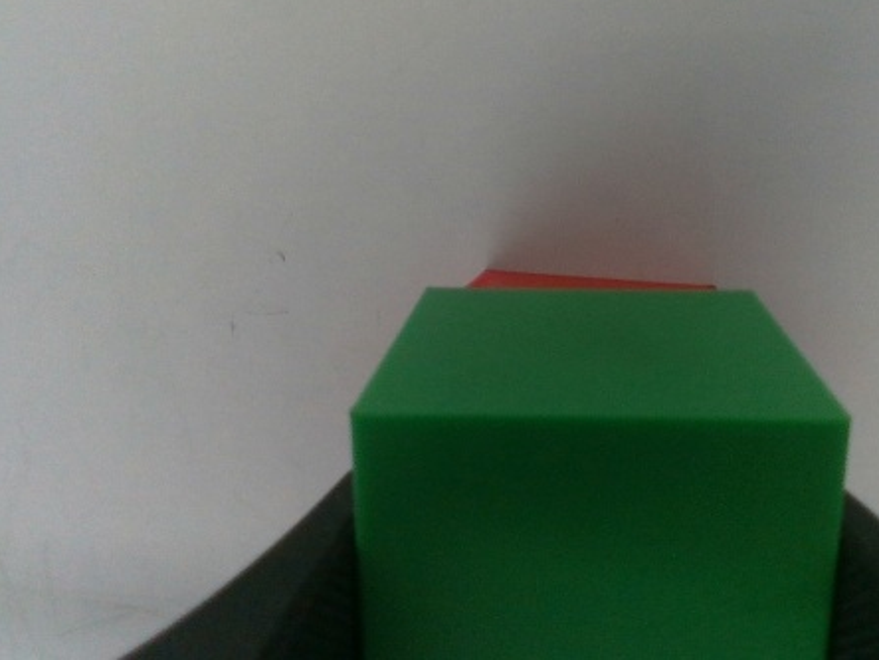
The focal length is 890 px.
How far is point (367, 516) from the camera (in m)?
0.098
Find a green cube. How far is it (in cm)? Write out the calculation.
Pixel: (594, 482)
Edge pixels: (353, 474), (844, 474)
Apparent span = 844 - 353 = 491 px
True span ≈ 5.4 cm
Depth = focal length × true span / apparent span = 890 × 5.4 / 491 = 9.8 cm
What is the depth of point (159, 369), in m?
0.198
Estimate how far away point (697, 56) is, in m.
0.182
